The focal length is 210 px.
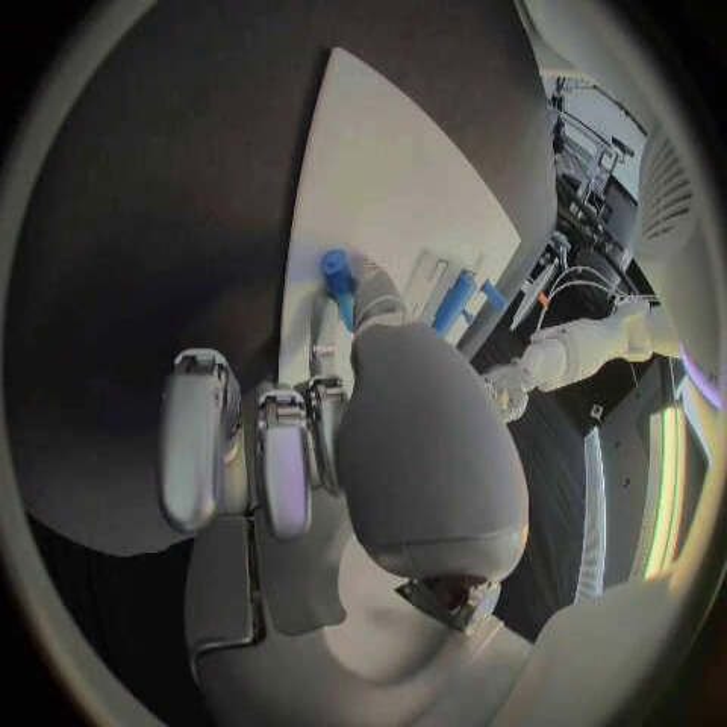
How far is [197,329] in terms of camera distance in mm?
89

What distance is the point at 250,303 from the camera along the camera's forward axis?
0.10 m

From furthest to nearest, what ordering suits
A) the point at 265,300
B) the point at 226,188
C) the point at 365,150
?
the point at 265,300, the point at 365,150, the point at 226,188

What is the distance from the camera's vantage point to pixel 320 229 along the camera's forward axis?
98mm

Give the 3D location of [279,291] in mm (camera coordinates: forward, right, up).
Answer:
(111, -46, 34)

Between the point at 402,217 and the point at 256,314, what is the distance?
105mm

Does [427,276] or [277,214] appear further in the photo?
[427,276]

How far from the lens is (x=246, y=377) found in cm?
13.3

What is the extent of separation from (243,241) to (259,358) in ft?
0.22

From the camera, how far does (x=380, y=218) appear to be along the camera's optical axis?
115 mm

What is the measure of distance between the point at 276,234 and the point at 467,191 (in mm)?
156

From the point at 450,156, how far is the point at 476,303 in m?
0.25

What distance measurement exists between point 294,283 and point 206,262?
49 mm

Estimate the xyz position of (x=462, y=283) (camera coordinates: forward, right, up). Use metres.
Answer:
(0.174, 0.098, 0.062)

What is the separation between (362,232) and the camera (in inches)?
4.48

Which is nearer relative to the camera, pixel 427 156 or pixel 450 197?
pixel 427 156

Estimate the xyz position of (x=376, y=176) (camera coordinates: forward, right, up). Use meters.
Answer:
(0.095, 0.010, 0.083)

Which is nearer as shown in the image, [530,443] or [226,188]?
[226,188]

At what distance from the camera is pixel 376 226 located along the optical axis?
0.12 meters

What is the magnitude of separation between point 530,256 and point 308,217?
2.091ft

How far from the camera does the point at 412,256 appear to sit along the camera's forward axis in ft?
0.50

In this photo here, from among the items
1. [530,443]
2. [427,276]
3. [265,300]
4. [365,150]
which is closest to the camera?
[365,150]

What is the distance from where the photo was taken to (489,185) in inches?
5.75
